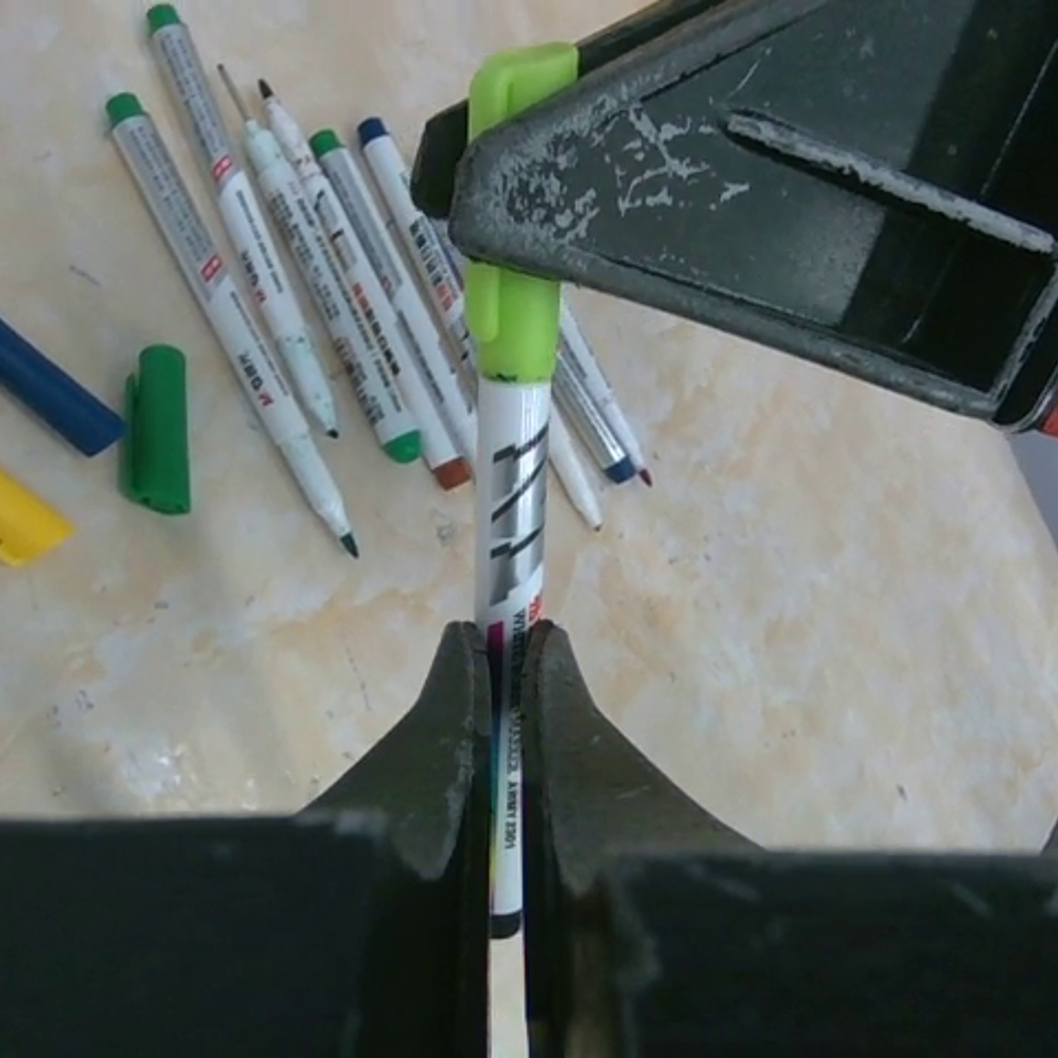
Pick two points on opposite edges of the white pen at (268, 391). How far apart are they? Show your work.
True size: about 13.5 cm
Opposite edges: (115, 98), (355, 557)
Apparent size = sqrt((355 - 115)^2 + (557 - 98)^2) = 518 px
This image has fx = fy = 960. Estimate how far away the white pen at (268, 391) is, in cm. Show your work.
Distance from the camera = focal length * true size / apparent size = 960 * 13.5 / 518 = 25.0 cm
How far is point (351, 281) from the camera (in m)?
0.281
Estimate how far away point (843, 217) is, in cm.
12.4
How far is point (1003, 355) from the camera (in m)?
0.127
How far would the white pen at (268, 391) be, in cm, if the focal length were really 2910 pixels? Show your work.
Distance from the camera = focal length * true size / apparent size = 2910 * 13.5 / 518 = 75.8 cm
